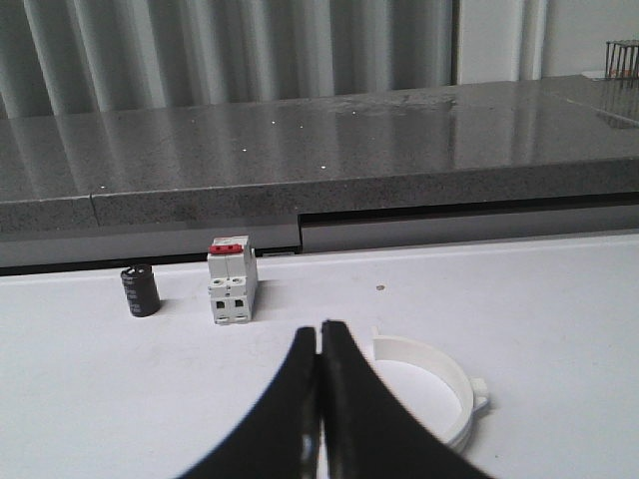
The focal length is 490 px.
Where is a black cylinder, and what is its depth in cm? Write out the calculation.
Location: (138, 281)
Edges: (134, 266), (146, 315)
Apparent size = sqrt((146 - 134)**2 + (315 - 266)**2) = 50 px
Real size ~ 5.2 cm
Distance from the camera = focal length * real size / apparent size = 490 * 5.2 / 50 = 51.0 cm
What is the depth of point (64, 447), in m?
0.35
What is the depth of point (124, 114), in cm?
102.9
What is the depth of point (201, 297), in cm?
52.4
